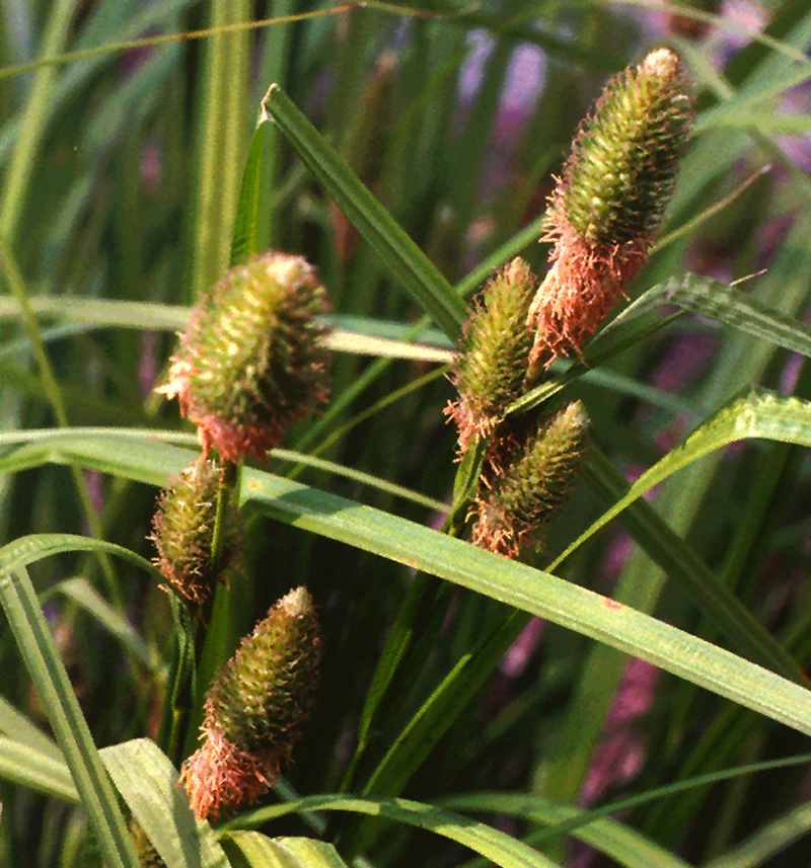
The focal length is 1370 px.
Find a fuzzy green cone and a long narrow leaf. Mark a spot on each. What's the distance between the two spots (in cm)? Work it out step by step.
Fuzzy green cone: pixel (609, 201), depth ≈ 13.8 cm
Long narrow leaf: pixel (368, 216), depth ≈ 15.1 cm
Offset across the image ≈ 2.5 cm
Depth offset = 15.1 − 13.8 = 1.3 cm
Straight-line distance = √(offset across the image² + depth offset²) = √(2.5² + 1.3²) = 2.8 cm
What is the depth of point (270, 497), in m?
0.152
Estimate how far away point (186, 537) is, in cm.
14.0
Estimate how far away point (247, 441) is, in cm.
12.7
